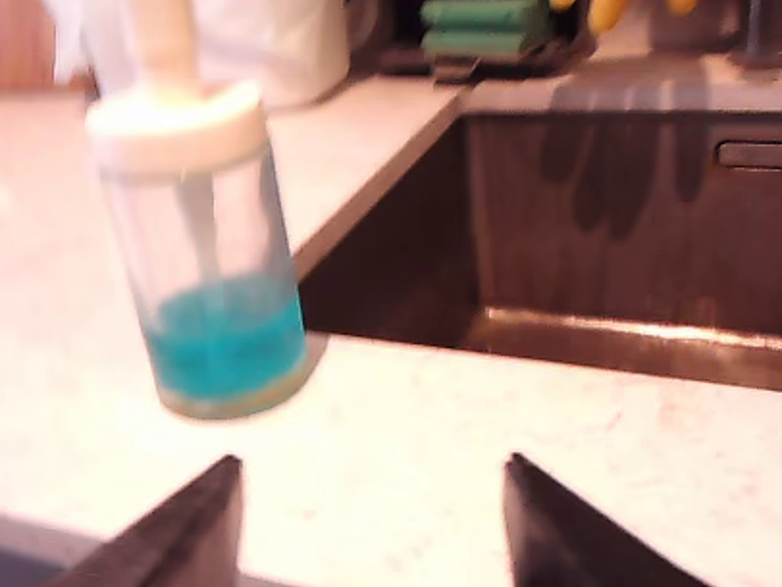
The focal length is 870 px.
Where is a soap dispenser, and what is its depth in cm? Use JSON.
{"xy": [182, 145], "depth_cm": 27.6}
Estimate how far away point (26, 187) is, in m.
0.594
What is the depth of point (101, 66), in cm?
70.3
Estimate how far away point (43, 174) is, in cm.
61.6
